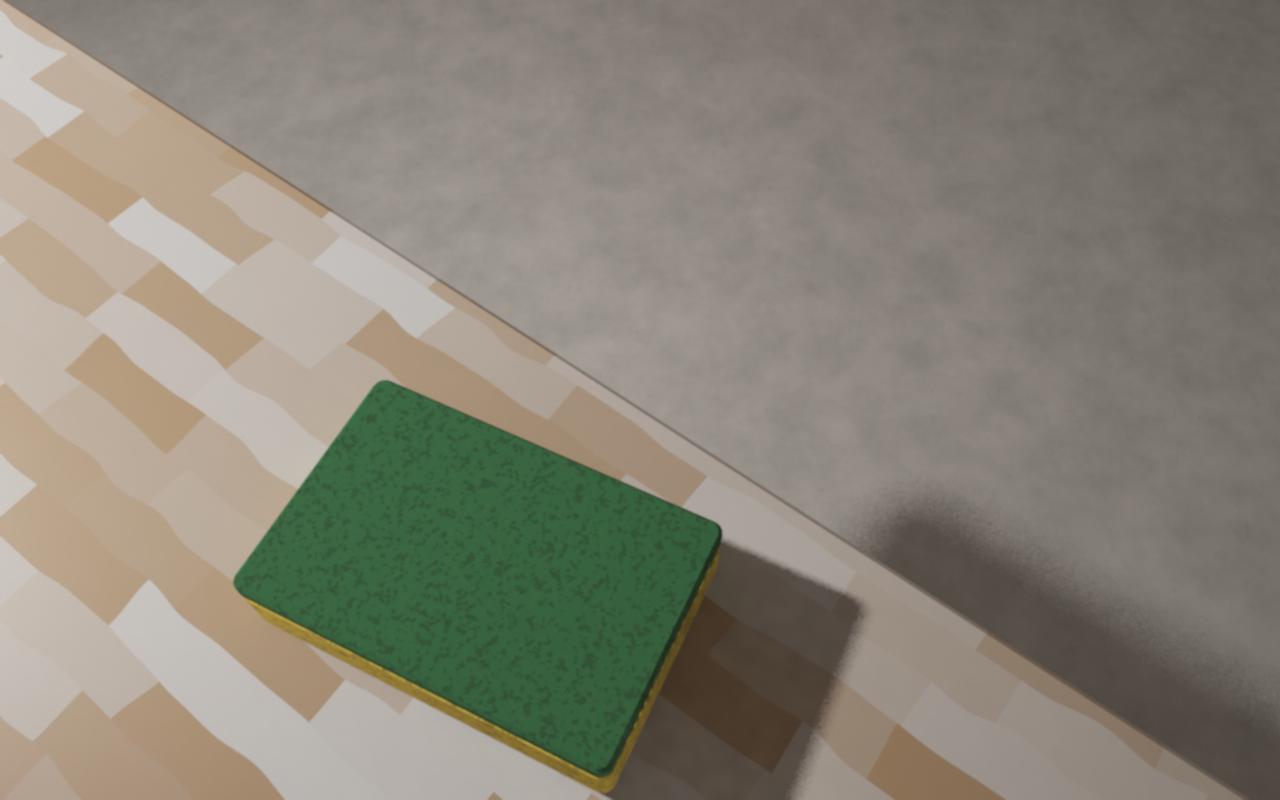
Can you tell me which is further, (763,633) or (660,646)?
(763,633)

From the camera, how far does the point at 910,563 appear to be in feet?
3.46

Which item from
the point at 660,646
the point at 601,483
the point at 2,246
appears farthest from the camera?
the point at 2,246

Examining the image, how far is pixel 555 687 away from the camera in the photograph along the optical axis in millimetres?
240

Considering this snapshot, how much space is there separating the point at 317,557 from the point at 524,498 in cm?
5.4

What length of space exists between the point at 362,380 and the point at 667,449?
0.10 m

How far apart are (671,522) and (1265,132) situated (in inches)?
57.33

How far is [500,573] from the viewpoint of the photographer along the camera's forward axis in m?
0.26

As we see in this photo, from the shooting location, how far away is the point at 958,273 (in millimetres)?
1255

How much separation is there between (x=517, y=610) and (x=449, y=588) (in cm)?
1.8

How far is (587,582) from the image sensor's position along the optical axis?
0.25 meters

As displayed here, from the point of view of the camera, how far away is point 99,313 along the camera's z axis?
32.9 cm

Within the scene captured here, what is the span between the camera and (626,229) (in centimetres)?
129.1

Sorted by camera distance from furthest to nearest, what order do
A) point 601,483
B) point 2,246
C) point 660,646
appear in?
point 2,246, point 601,483, point 660,646

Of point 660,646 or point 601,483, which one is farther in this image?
point 601,483

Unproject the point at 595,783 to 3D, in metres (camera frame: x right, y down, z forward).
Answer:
(-0.011, 0.092, 0.242)

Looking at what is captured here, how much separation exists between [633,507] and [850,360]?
959 mm

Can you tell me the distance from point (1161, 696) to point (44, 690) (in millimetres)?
1000

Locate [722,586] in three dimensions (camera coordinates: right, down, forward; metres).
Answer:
(0.023, 0.052, 0.281)

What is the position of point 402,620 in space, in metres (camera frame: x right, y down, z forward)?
(-0.058, 0.054, 0.249)

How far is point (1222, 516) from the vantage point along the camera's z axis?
108.4 cm

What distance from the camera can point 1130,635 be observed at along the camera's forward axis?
1.02m
